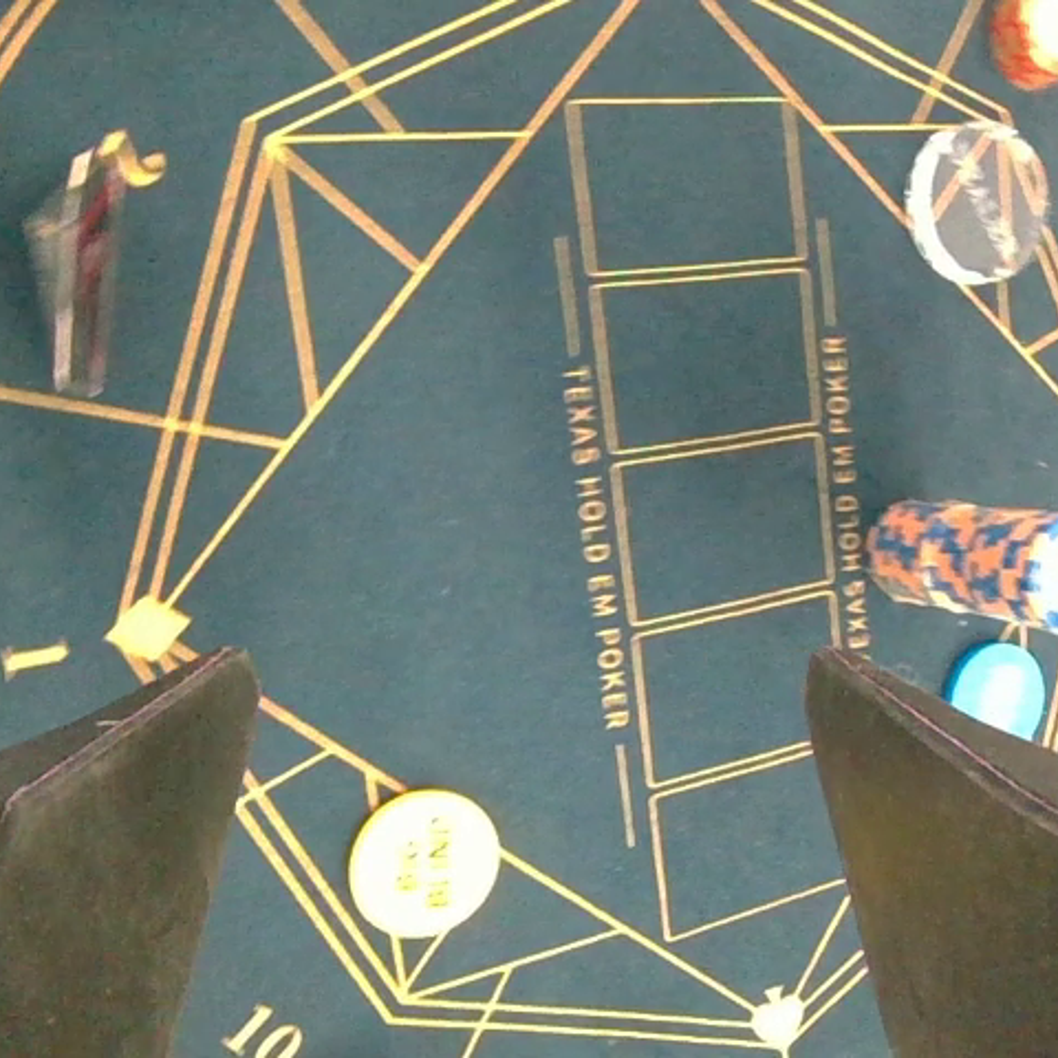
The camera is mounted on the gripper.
Question: gripper aperture needed for the yellow disc (centimeters)?
Answer: about 5.2 centimetres

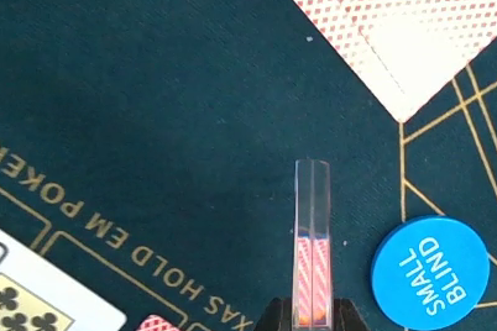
Question: gripper aperture needed for the blue disc (centimeters)?
Answer: about 5.1 centimetres

